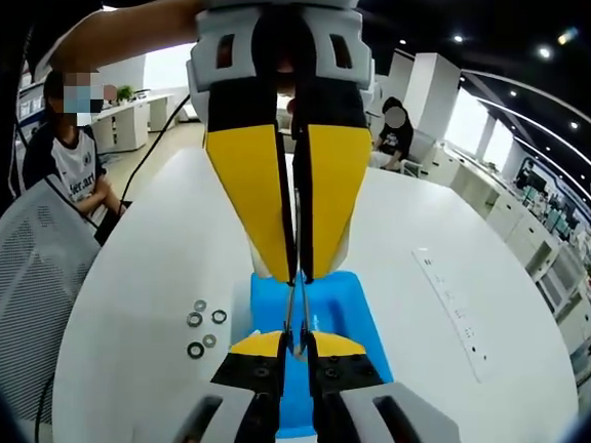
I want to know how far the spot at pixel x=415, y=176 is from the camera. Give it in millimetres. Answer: roughly 1929 mm
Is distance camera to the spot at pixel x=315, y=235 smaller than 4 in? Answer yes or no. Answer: yes
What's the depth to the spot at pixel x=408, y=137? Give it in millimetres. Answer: roughly 1813 mm
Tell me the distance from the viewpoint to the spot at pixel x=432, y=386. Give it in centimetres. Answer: roughly 17.0 cm
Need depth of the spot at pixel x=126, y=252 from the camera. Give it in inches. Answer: roughly 10.2 in
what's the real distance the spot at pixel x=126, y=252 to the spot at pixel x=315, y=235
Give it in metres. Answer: roughly 0.335 m
